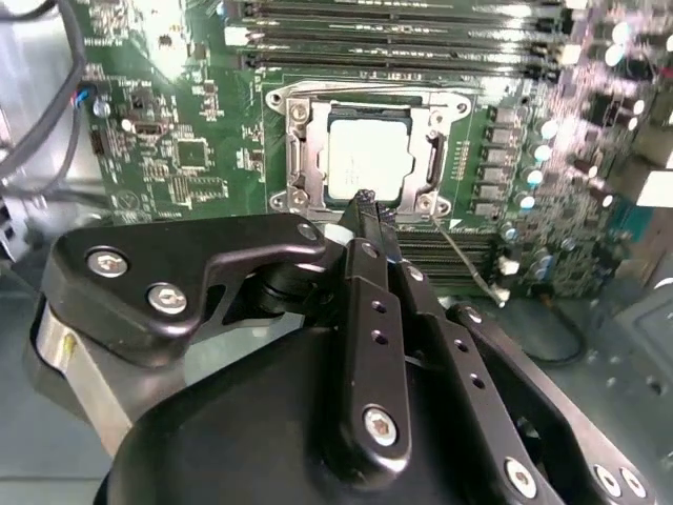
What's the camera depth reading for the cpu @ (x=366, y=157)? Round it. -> Approx. 21 centimeters
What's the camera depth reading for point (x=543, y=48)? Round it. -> Approx. 19 centimeters
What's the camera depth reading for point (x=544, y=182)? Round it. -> Approx. 23 centimeters
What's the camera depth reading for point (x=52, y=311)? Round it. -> Approx. 7 centimeters
